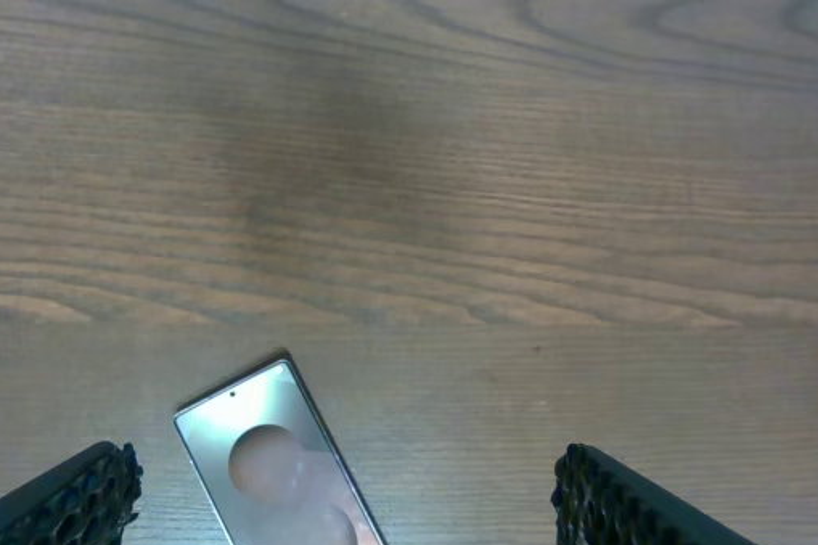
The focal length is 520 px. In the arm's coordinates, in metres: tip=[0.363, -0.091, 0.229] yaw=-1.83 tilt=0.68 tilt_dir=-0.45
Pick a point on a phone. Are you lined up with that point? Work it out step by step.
Phone: pixel (288, 505)
Where the gripper would land if it went straight down: (289, 422)
Offset right in the image: about 0.002 m
Offset up in the image: about -0.049 m
Image right, in the arm's axes = (cos(yaw), sin(yaw)) = (cos(-1.83), sin(-1.83)) = (-0.256, -0.967)
Image up, in the arm's axes = (-sin(yaw), cos(yaw)) = (0.967, -0.256)
Move = offset right * image right + offset up * image up = 0.002 * (-0.256, -0.967) + (-0.049) * (0.967, -0.256) = (-0.048, 0.011) m
Goal = tip + move = (0.363, -0.091) + (-0.048, 0.011) = (0.315, -0.080) m
Length of the move = sqrt((-0.048)^2 + 0.011^2) = 0.049 m
Lined up (within 0.02 m)? 0.049 >= 0.02, so no
